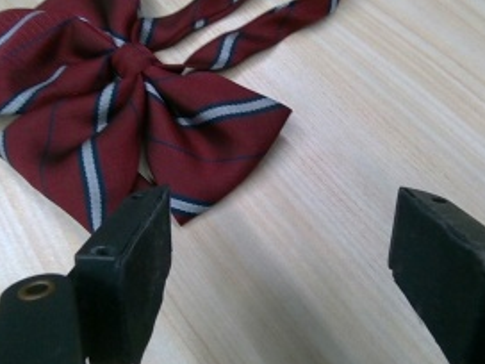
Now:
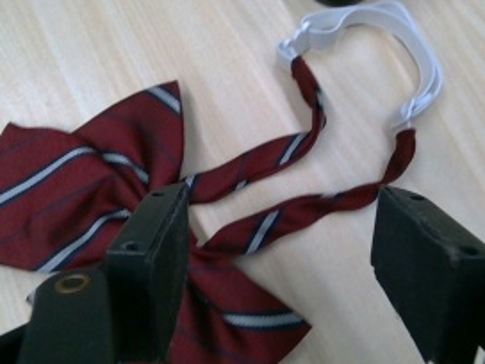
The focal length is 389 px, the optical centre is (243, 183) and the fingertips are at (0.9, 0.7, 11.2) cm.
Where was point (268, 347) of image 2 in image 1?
[252, 133]
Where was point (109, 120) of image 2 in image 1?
out of view
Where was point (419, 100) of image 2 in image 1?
out of view
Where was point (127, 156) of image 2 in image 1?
[85, 16]
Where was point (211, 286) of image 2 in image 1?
[184, 90]
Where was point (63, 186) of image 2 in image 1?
[23, 40]
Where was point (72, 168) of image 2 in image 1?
[30, 26]
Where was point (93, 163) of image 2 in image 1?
[50, 18]
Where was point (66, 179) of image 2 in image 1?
[25, 34]
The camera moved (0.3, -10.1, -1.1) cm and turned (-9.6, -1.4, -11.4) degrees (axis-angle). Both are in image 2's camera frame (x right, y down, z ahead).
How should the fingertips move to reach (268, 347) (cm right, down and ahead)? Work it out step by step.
In image 1: (252, 133)
Lens distortion: small
Without the rotation = (252, 133) rotated by (9.6, 1.4, 11.4) degrees = (279, 69)
Disparity in y = 69 - 347 = -278 px
Pixels from centre = 69 - 183 = -114 px
Depth = (focal length * move down - pixels from centre * move ahead) / disparity = (389 * (-10.1) - (-114) * (-1.1)) / (-278) = (-3928.9 - 125.4) / (-278) = -4054.3 / (-278) = 14.6 cm
Right of the camera = (x - centre x) * depth / focal length = (268 - 243) * 14.6 / 389 = 0.9 cm
Down from the camera = (y - centre y) * depth / focal length = (347 - 183) * 14.6 / 389 = 6.2 cm
From the fingertips = (right, down, depth) - fingertips = (0.9, 6.2, 14.6) - (0.9, 0.7, 11.2) = (0.0, 5.5, 3.4) cm
Would the fingertips close on that exact spot? no
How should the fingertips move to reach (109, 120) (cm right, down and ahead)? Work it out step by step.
In image 1: out of view, so can't triangulate
Estimated depth: about 17.1 cm
Right of the camera = (x - centre x) * depth / focal length = (109 - 243) * 17.1 / 389 = -5.9 cm
Down from the camera = (y - centre y) * depth / focal length = (120 - 183) * 17.1 / 389 = -2.8 cm
From the fingertips = (right, down, depth) - fingertips = (-5.9, -2.8, 17.1) - (0.9, 0.7, 11.2) = (-6.8, -3.5, 5.9) cm
Would the fingertips close on that exact spot? no
